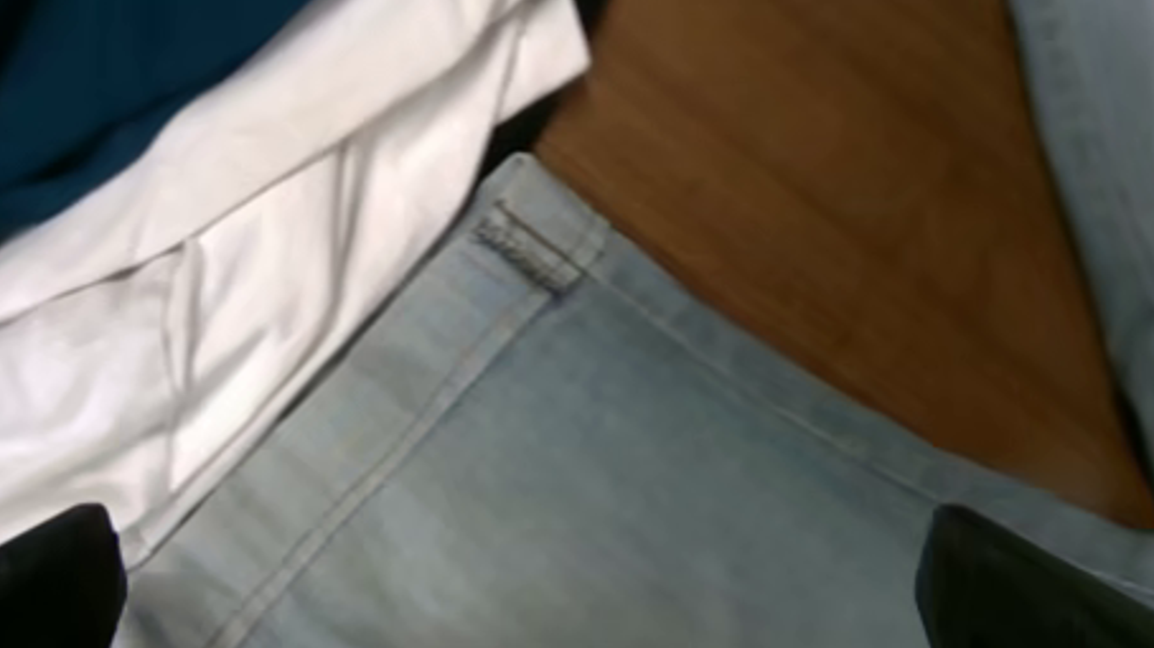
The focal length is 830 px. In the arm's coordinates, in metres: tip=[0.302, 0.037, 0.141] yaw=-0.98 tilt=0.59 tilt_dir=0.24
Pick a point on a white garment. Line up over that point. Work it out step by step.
White garment: pixel (115, 354)
Where the gripper would land: (405, 417)
Offset right in the picture ≈ -0.074 m
Offset up in the picture ≈ 0.019 m
Picture right, in the arm's axes = (cos(yaw), sin(yaw)) = (cos(-0.98), sin(-0.98)) = (0.557, -0.830)
Picture up, in the arm's axes = (-sin(yaw), cos(yaw)) = (0.830, 0.557)
Move = offset right × picture right + offset up × picture up = -0.074 × (0.557, -0.830) + 0.019 × (0.830, 0.557) = (-0.025, 0.072) m
Goal = tip + move = (0.302, 0.037) + (-0.025, 0.072) = (0.277, 0.109) m
Length of the move = √((-0.025)² + 0.072²) = 0.076 m
Lined up to begin with (within 0.02 m)? 0.076 ≥ 0.02, so no
